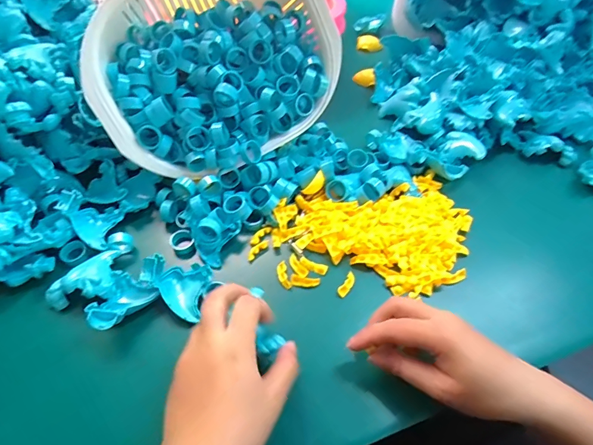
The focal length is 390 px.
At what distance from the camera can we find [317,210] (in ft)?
1.486

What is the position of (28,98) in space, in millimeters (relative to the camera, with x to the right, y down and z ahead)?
(-286, -133, 420)

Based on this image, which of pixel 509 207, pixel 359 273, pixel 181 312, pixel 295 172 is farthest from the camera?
pixel 509 207

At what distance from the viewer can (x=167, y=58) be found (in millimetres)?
424

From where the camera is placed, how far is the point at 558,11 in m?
0.583

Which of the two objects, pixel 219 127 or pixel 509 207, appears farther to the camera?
pixel 509 207

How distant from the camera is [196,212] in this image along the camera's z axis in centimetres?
42.4

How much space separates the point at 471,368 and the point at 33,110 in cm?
49.0

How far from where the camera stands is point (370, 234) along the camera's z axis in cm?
43.5

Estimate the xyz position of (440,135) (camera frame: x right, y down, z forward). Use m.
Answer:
(0.194, -0.118, 0.532)

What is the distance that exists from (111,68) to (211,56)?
0.351 feet

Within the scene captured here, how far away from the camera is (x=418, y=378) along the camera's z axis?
0.312m

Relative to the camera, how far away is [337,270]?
42.3 cm

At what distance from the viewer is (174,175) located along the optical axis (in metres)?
0.444

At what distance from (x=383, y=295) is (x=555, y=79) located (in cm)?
43.1

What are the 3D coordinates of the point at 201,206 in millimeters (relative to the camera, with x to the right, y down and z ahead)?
(-104, -18, 431)

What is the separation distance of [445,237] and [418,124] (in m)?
0.175

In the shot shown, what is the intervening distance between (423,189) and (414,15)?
0.382 m

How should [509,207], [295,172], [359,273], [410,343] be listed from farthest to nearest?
[509,207], [295,172], [359,273], [410,343]

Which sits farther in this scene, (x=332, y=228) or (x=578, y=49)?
(x=578, y=49)

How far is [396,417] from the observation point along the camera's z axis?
0.340 m

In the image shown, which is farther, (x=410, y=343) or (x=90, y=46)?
(x=90, y=46)
